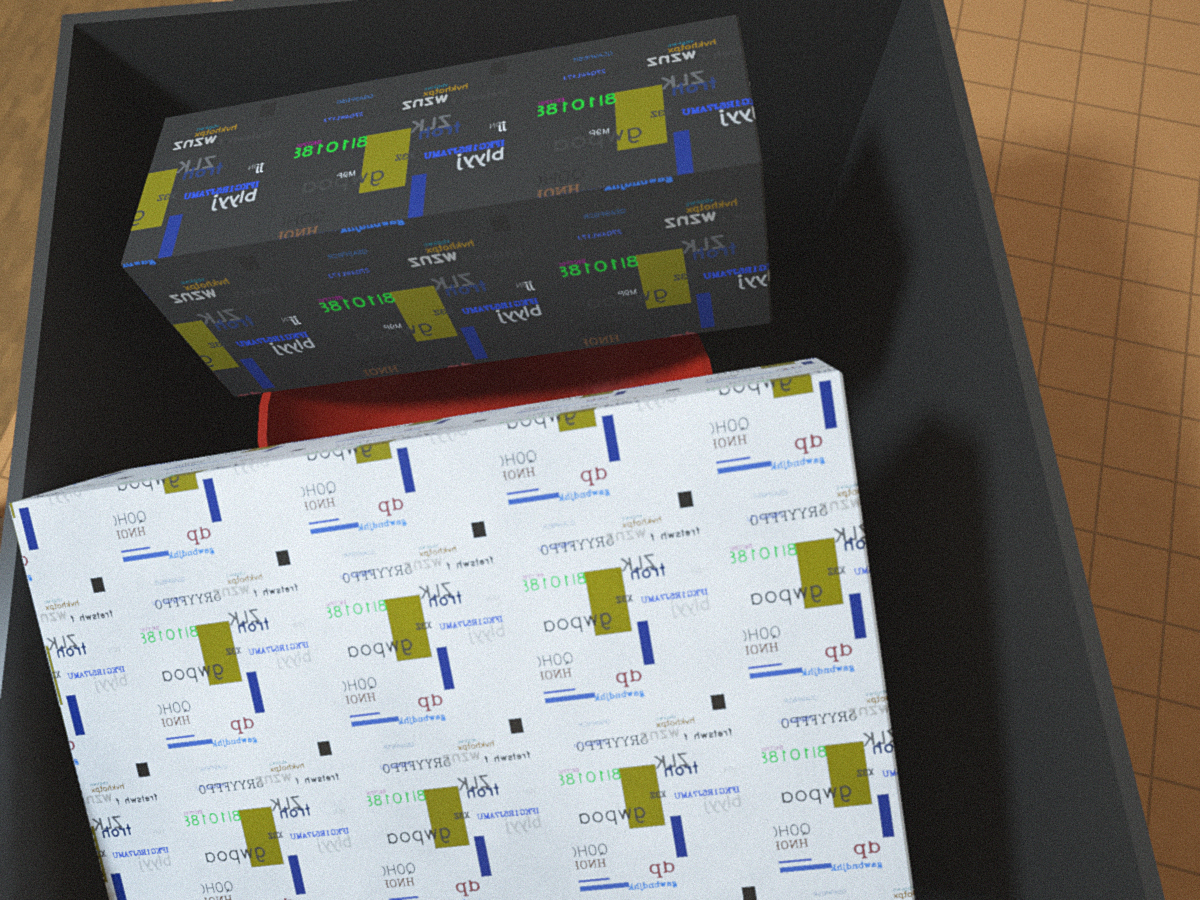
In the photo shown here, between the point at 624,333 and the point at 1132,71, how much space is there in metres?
0.44

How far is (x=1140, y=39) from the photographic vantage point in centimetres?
59.8

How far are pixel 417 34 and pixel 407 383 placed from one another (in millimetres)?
133

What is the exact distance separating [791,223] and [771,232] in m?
0.01

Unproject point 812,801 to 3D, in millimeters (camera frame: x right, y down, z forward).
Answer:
(55, 92, 259)

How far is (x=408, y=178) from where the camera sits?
301mm

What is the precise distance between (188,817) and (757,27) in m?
0.33

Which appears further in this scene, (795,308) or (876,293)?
(795,308)

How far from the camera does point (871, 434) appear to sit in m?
0.45

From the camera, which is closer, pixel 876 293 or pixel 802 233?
pixel 876 293

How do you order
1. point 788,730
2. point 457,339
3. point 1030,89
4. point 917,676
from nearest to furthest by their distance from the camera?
1. point 788,730
2. point 457,339
3. point 917,676
4. point 1030,89

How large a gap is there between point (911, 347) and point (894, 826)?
0.633 feet

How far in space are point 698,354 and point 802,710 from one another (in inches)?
6.17

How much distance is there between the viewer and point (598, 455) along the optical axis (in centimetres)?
25.2

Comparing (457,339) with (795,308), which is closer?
(457,339)

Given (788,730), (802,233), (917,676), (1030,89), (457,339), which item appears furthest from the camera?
(1030,89)

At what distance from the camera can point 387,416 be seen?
40.0cm

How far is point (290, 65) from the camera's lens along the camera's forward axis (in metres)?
0.37

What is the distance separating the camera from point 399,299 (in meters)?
0.32

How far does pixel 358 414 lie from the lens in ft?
1.29

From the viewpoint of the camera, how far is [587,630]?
259 millimetres

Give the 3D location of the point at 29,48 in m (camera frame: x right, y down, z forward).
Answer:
(-0.995, -0.700, 1.734)

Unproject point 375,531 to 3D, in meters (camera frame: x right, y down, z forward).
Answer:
(-0.059, 0.021, 0.261)
